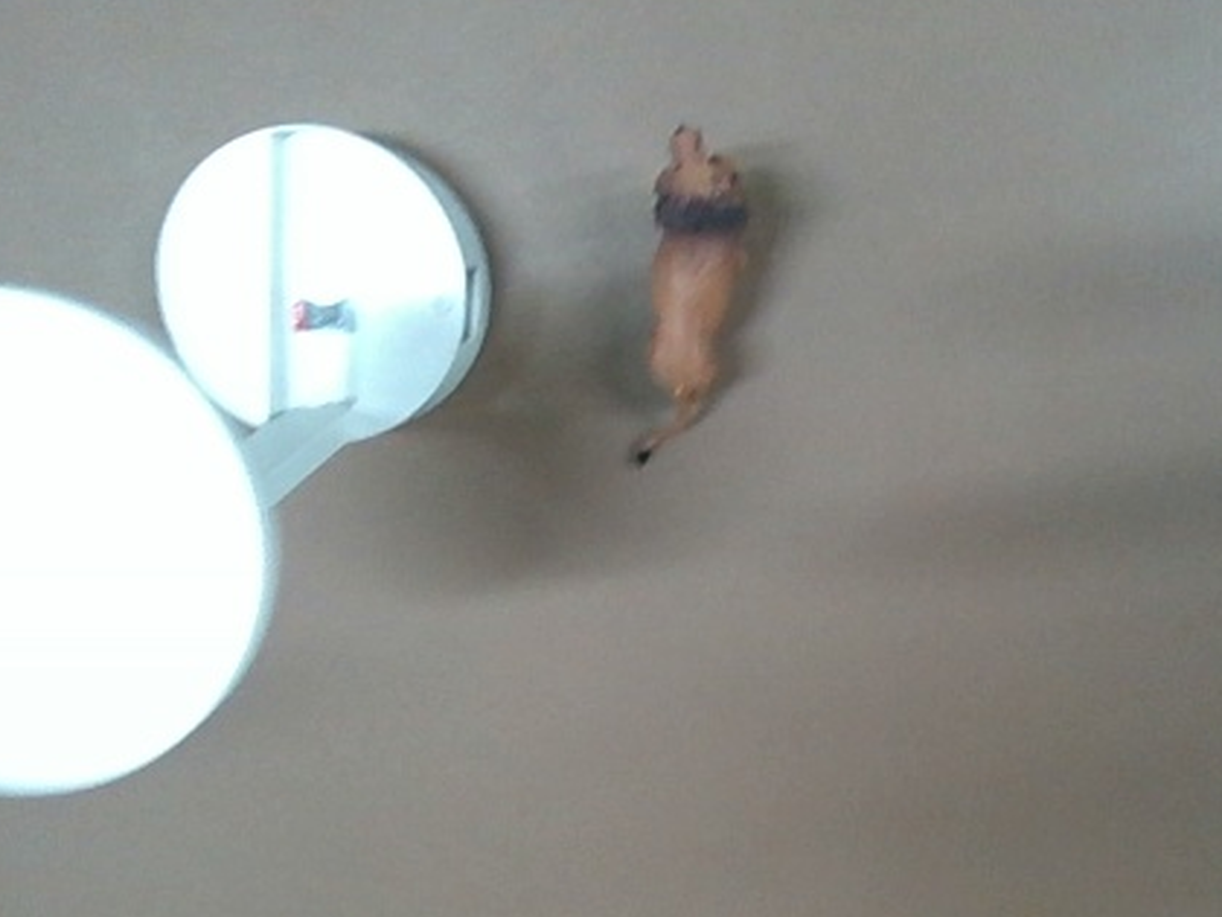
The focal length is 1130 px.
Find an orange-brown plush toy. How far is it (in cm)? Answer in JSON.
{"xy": [696, 190], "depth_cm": 37.1}
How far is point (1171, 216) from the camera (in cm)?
44.5
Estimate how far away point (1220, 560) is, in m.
0.483
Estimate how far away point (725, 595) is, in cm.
49.1
